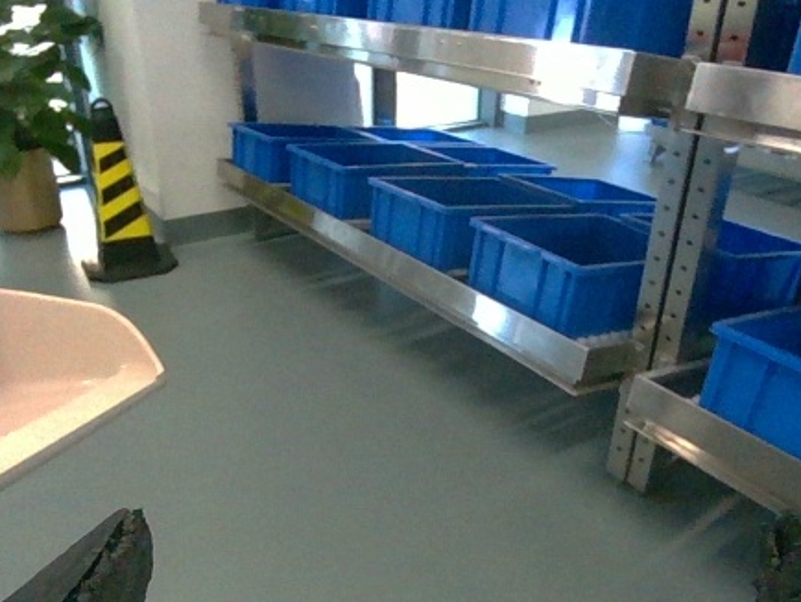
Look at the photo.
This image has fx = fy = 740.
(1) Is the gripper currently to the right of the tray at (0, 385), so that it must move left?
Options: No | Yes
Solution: Yes
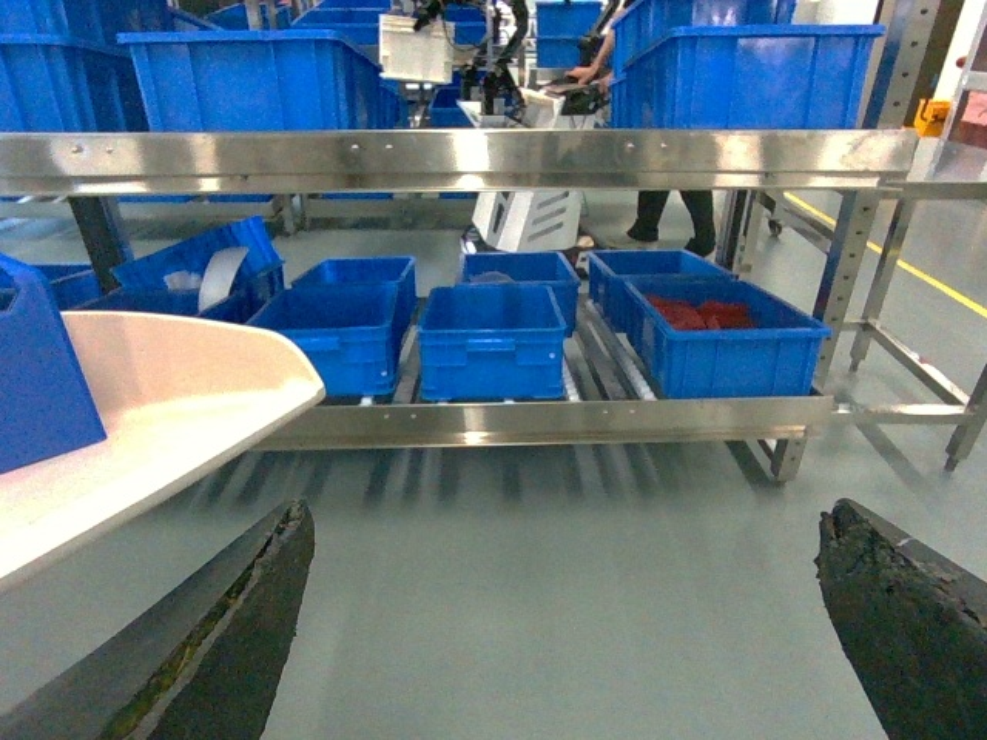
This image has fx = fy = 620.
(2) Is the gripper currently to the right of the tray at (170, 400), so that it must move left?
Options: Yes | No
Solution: Yes
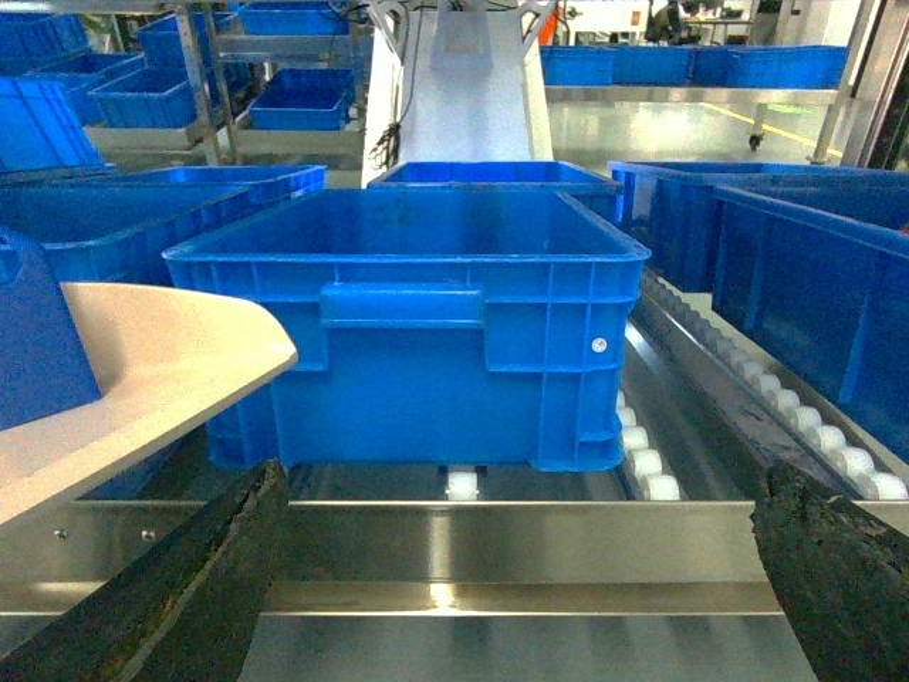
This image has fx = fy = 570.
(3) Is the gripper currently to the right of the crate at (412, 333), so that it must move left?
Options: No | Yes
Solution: Yes
